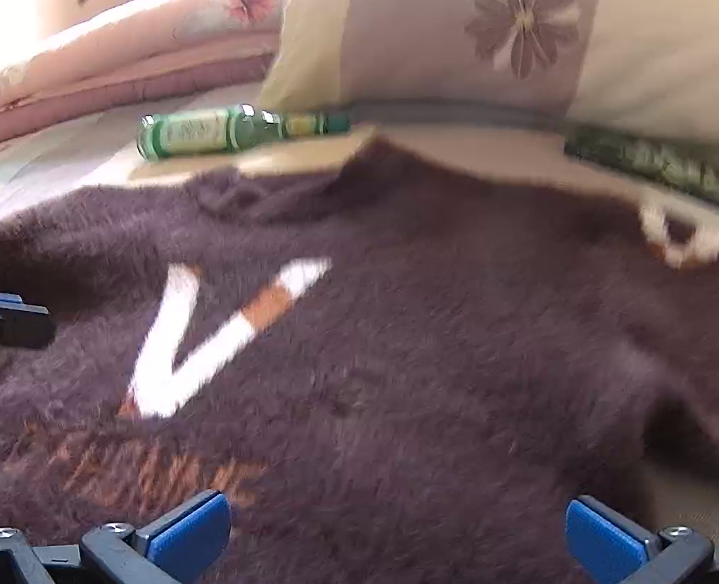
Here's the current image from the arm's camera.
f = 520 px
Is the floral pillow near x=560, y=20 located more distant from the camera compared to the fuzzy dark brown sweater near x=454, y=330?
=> yes
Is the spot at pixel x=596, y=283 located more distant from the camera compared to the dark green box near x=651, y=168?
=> no
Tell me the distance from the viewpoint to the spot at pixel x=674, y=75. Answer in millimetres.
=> It's about 378 millimetres away.
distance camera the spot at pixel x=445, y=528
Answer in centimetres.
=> Depth: 15.2 centimetres.
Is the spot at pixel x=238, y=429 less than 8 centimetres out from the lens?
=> no
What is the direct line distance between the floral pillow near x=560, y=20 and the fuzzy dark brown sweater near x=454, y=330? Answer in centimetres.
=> I'd say 34.8 centimetres.
